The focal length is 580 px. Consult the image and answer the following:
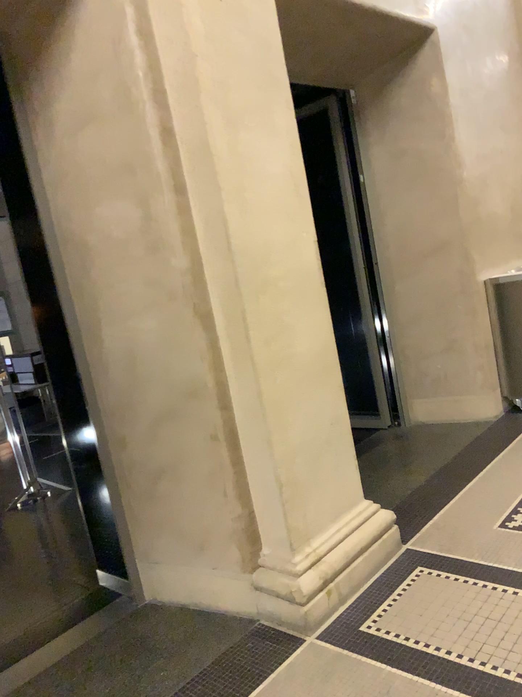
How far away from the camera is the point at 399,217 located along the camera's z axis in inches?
166

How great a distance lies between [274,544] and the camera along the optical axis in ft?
7.76

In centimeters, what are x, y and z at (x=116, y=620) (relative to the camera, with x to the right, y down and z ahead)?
(-64, 124, 258)

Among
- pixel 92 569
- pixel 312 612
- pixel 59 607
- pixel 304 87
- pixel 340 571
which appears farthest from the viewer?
pixel 304 87

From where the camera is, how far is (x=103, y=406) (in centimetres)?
256

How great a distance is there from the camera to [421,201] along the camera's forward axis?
4.12 meters

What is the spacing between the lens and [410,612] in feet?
7.27

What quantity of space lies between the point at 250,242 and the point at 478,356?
257cm

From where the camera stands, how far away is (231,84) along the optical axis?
2227 millimetres

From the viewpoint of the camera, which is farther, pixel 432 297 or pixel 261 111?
pixel 432 297

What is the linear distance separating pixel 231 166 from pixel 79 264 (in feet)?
2.56

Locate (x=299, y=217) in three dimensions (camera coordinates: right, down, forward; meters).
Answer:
(0.17, -0.53, 2.50)

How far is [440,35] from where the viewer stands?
4.00 metres

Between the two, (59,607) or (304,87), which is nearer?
(59,607)

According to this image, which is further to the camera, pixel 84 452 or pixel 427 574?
pixel 84 452

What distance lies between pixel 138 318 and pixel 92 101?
0.86 metres

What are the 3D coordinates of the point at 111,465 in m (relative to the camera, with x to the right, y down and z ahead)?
(-0.67, 0.56, 2.61)

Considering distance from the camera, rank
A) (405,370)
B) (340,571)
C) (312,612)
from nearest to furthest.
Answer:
(312,612), (340,571), (405,370)

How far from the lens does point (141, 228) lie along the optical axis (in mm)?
2268

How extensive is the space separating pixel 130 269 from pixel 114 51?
2.65 ft

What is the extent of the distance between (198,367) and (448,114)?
2.85 m

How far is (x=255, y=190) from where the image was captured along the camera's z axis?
90.4 inches

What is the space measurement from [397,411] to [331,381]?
2.19m
